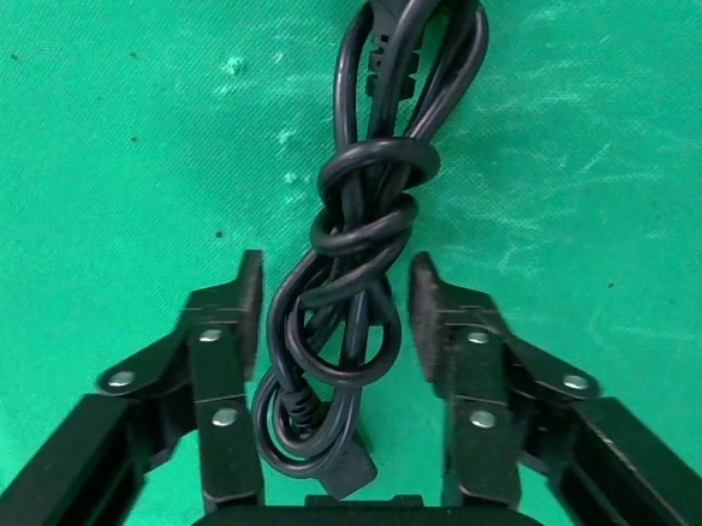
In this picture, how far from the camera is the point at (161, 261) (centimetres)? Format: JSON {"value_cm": 21.6}
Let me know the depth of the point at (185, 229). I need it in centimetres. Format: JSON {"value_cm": 21.0}
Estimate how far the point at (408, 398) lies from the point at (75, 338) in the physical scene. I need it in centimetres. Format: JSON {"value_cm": 15.6}
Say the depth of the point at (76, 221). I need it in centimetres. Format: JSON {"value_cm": 21.2}
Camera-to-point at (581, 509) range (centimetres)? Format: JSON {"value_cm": 10.5}
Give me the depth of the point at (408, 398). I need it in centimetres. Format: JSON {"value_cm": 23.2}
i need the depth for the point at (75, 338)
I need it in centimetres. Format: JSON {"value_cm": 23.5}
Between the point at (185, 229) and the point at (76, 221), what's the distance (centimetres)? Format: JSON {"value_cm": 4.9}
